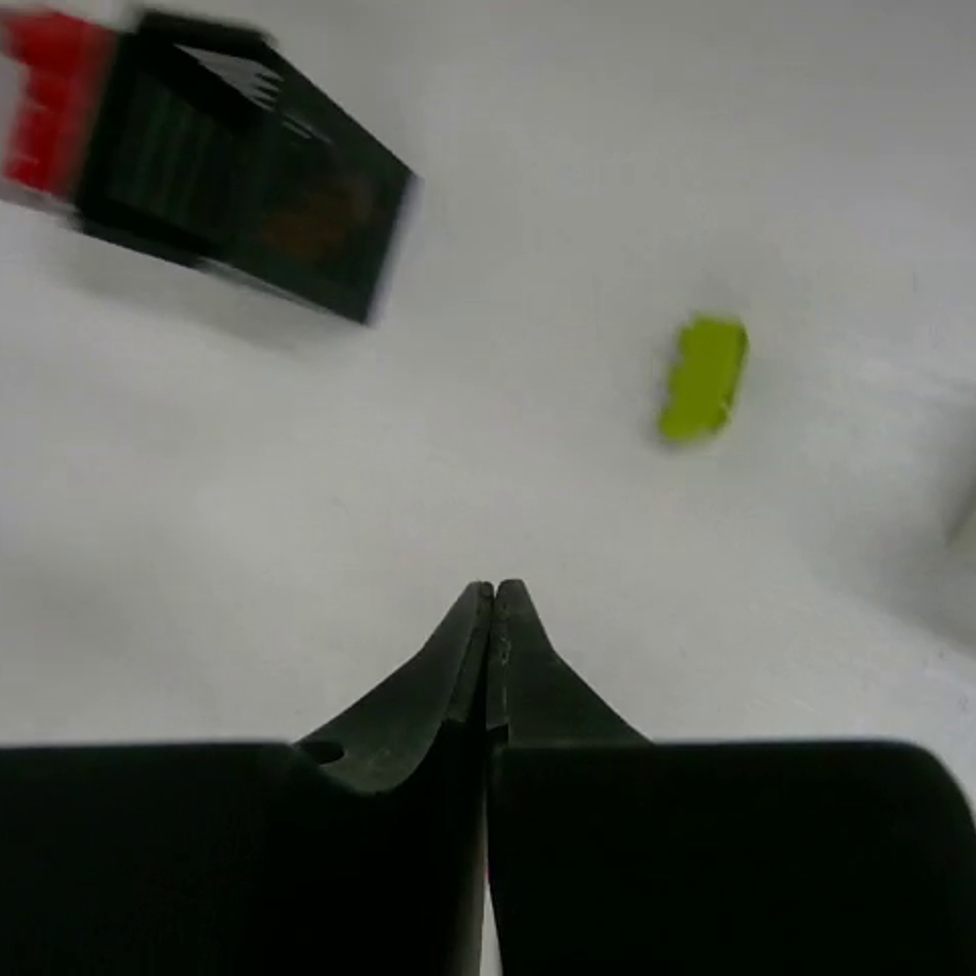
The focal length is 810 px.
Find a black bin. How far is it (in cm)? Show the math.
Pixel: (285, 194)
Opposite edges: (101, 109), (403, 207)
Span in pixels = √((403 − 101)² + (207 − 109)²) = 318 px
Physical span ≈ 12.4 cm
Depth = focal length × physical span / span in pixels = 810 × 12.4 / 318 = 31.6 cm
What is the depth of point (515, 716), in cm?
8.4
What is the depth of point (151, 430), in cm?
42.1
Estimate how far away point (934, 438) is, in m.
0.30
